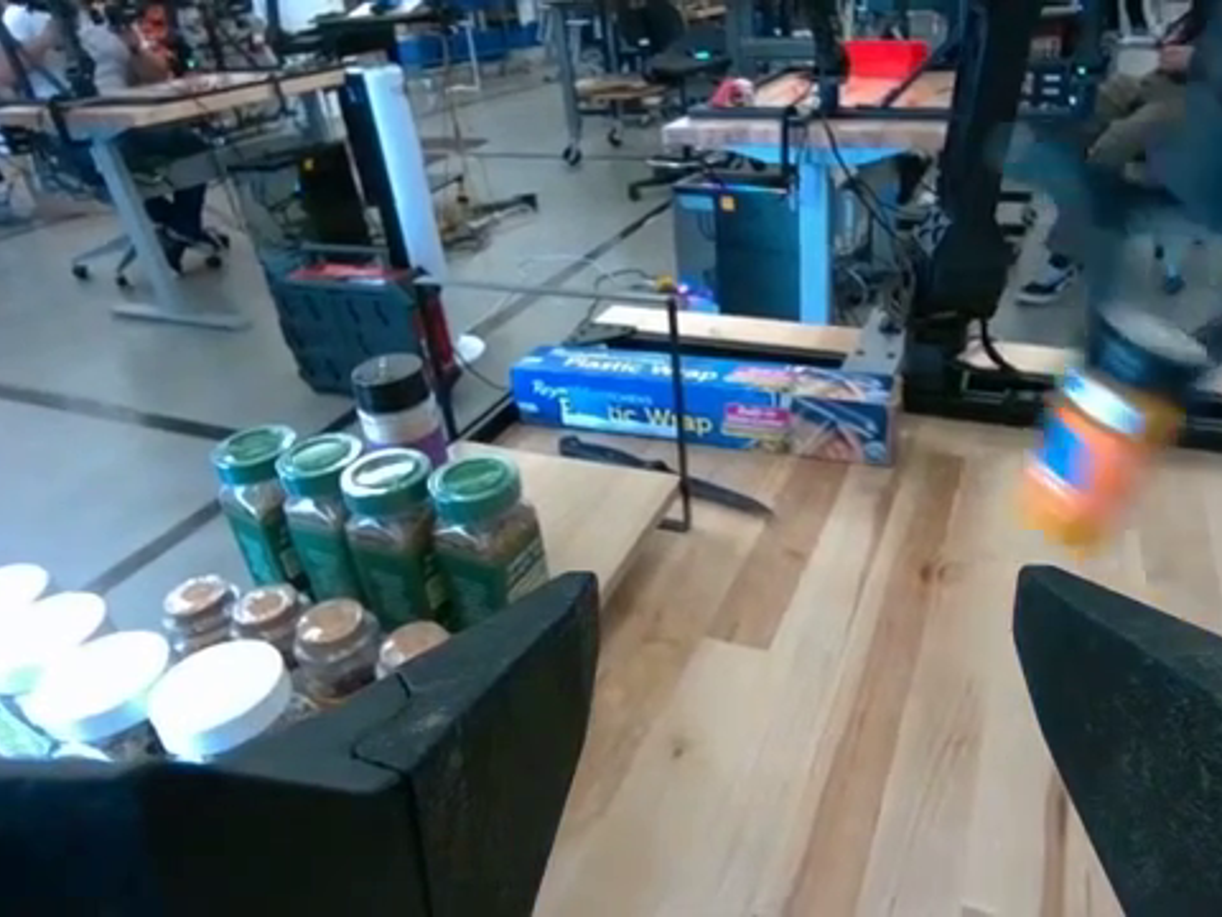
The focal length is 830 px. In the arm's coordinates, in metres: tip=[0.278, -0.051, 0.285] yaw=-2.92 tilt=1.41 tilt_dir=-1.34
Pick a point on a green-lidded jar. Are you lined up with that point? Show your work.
Green-lidded jar: pixel (490, 533)
Going straight down, the gripper lands: below the image
Error right in the image ≈ -0.131 m
Error up in the image ≈ 0.252 m
Image right, in the arm's axes = (cos(yaw), sin(yaw)) = (cos(-2.92), sin(-2.92)) = (-0.976, -0.220)
Image up, in the arm's axes = (-sin(yaw), cos(yaw)) = (0.220, -0.976)
Move = error right · image right + error up · image up = -0.131 · (-0.976, -0.220) + 0.252 · (0.220, -0.976) = (0.183, -0.217) m
Goal = tip + move = (0.278, -0.051) + (0.183, -0.217) = (0.461, -0.268) m
Length of the move = √(0.183² + (-0.217)²) = 0.284 m
Lined up (within 0.02 m)? 0.284 ≥ 0.02, so no
